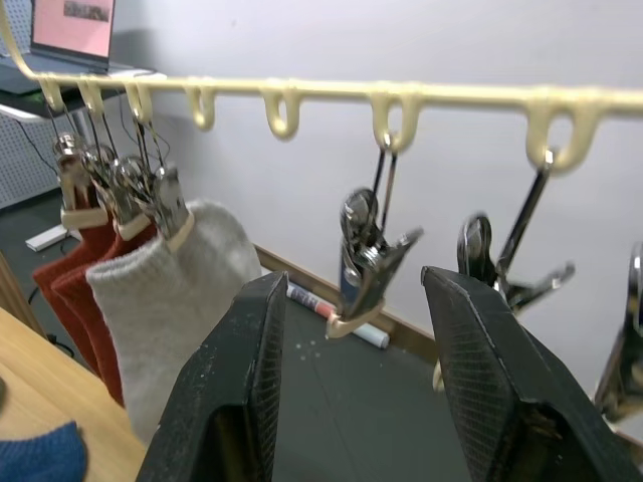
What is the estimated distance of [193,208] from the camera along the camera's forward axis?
0.20 metres

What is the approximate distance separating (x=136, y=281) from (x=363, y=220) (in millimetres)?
116

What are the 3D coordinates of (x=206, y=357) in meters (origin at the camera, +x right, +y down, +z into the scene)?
(-0.020, 0.021, 0.068)

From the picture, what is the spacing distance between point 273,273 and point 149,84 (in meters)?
0.11

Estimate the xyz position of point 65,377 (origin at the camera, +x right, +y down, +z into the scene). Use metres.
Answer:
(-0.217, 0.117, 0.326)

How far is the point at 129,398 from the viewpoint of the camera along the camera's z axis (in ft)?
0.72

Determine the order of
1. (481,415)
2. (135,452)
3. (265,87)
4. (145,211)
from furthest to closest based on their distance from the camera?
(135,452), (145,211), (265,87), (481,415)

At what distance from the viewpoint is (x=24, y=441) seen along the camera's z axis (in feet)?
0.91

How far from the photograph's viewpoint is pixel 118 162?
18.5 cm

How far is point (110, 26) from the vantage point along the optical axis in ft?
3.41

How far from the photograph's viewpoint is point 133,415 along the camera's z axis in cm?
22.3

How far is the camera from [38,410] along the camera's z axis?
30.2cm

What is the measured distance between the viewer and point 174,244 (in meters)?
0.19

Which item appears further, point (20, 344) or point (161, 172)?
point (20, 344)

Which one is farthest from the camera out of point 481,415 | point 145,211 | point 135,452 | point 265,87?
point 135,452

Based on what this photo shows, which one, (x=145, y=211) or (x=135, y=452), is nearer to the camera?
(x=145, y=211)

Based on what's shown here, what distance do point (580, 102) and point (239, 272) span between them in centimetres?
17.8

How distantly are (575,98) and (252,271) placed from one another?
0.587 feet

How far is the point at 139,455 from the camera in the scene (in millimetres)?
280

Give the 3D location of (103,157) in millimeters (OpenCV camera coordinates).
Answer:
(-113, -42, 200)

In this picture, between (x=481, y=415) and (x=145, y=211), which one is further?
(x=145, y=211)

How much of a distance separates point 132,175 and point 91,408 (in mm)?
227

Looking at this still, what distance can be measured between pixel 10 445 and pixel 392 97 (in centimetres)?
34.7
